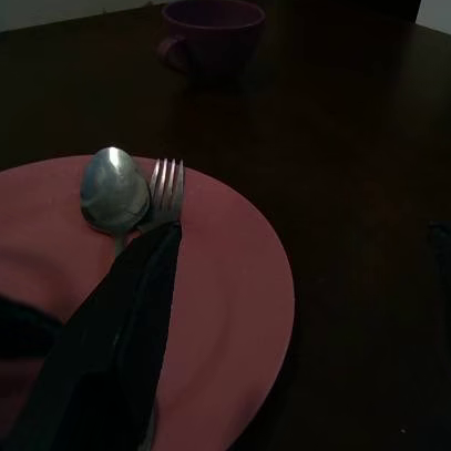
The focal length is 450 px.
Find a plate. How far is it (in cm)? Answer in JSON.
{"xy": [9, 235], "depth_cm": 24.1}
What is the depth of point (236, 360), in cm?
18.7
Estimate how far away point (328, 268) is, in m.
0.250
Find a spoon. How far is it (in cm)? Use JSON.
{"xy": [115, 198], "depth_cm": 24.3}
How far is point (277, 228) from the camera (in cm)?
27.4
